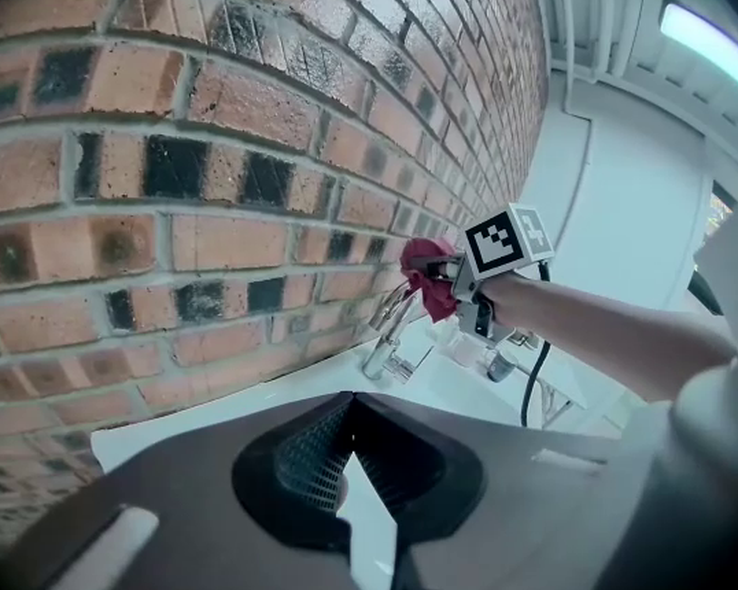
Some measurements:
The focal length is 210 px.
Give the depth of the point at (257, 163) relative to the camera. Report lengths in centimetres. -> 14.4 centimetres
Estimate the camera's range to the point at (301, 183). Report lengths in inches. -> 7.3 inches
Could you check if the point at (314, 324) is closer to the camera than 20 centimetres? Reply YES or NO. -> NO
